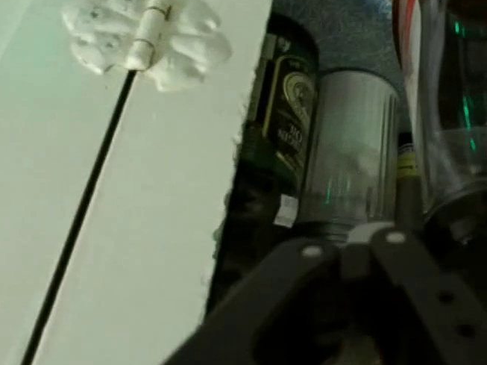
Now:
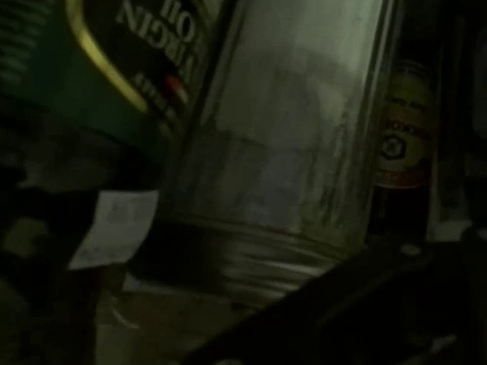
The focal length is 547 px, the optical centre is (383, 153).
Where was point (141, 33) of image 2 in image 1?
[285, 140]
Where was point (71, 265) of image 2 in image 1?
[274, 222]
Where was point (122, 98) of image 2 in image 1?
[282, 162]
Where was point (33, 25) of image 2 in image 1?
[254, 141]
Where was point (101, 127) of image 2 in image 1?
[278, 172]
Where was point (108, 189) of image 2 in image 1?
[283, 193]
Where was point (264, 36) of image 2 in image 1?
[329, 140]
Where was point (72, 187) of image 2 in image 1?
[272, 193]
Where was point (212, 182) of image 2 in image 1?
[316, 205]
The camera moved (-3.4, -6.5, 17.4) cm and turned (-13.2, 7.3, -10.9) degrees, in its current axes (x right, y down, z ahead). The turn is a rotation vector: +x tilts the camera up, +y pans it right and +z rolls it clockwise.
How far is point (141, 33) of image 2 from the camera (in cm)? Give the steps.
Same point in image 1: (285, 140)
Lens distortion: small
Corrected for the turn = (285, 140) rotated by (13.2, -7.3, 10.9) degrees = (223, -18)
Disparity in x = 223 − 141 = 82 px
Pixels from centre = 223 − 383 = -160 px
Depth = (focal length × move right − pixels from centre × move ahead) ÷ disparity = (547 × (-3.4) − (-160) × 17.4) ÷ 82 = (-1859.8 − (-2784)) ÷ 82 = 924.2 ÷ 82 = 11.3 cm
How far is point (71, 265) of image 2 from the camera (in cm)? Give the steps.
Same point in image 1: (274, 222)
Lens distortion: small
Corrected for the turn = (274, 222) rotated by (13.2, -7.3, 10.9) degrees = (200, 67)
Disparity in y = 67 − 265 = -198 px
Pixels from centre = 67 − 153 = -86 px
Depth = (focal length × move down − pixels from centre × move ahead) ÷ disparity = (547 × (-6.5) − (-86) × 17.4) ÷ (-198) = (-3555.5 − (-1496.4)) ÷ (-198) = -2059.1 ÷ (-198) = 10.4 cm
